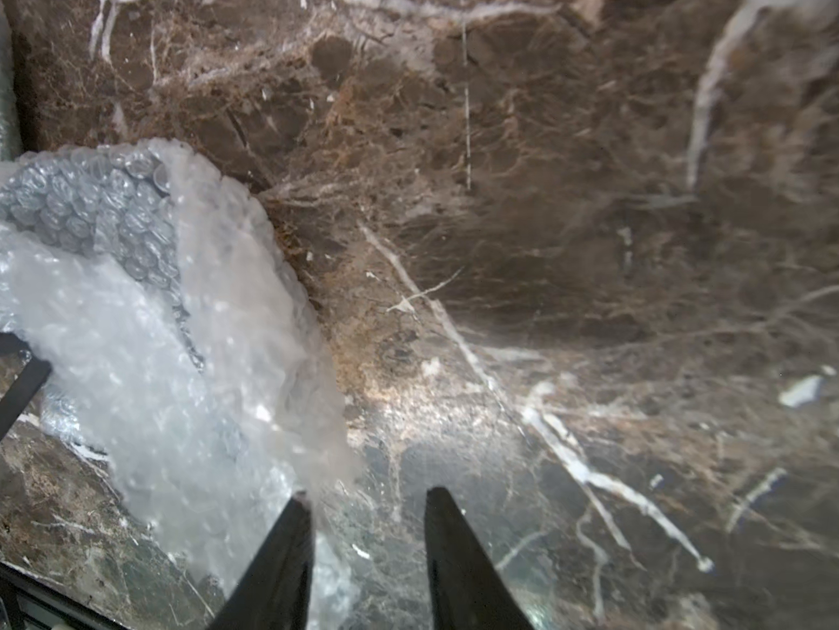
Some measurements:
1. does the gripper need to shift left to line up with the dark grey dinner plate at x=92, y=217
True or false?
True.
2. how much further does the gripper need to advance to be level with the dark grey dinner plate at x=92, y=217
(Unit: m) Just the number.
0.07
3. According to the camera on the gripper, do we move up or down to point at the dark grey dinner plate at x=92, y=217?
up
